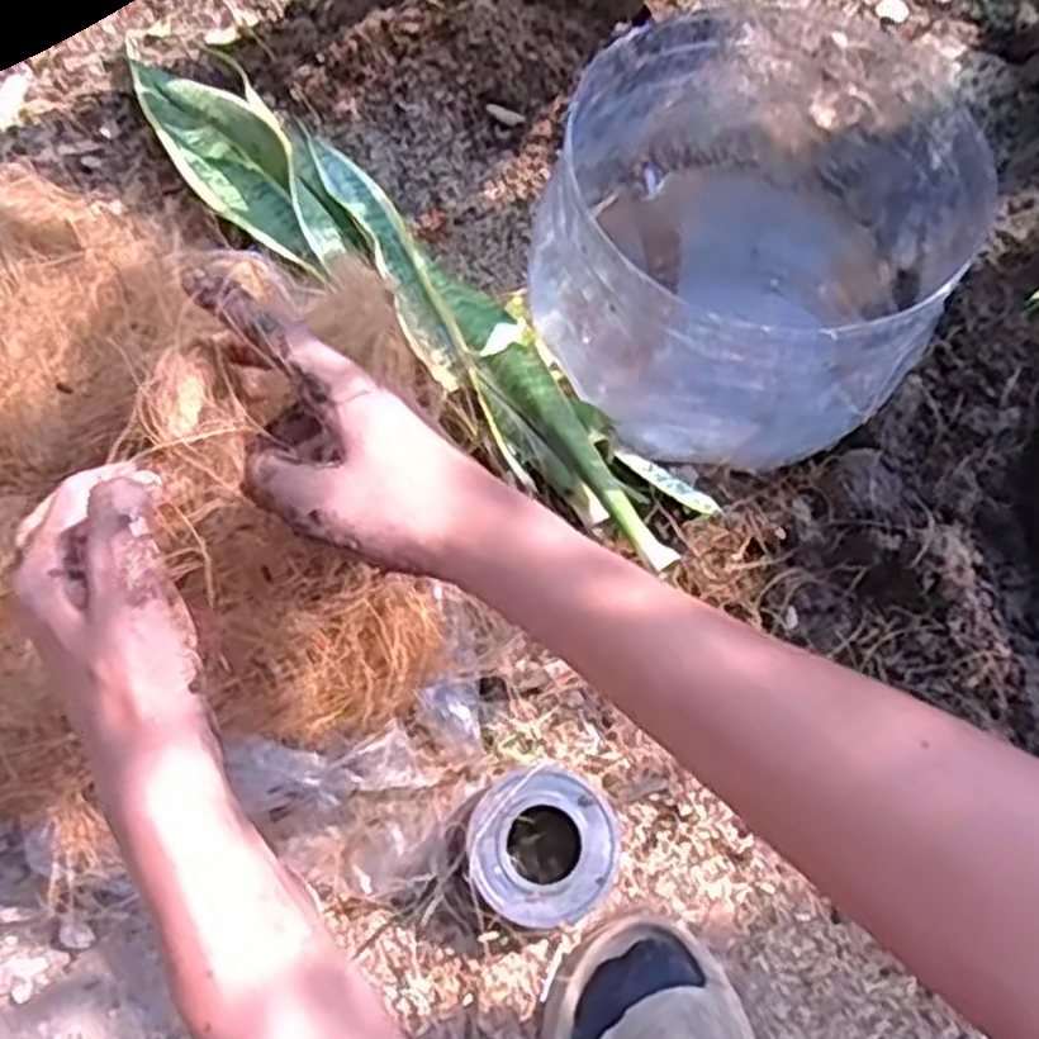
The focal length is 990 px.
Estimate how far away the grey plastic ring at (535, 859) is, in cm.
55.3
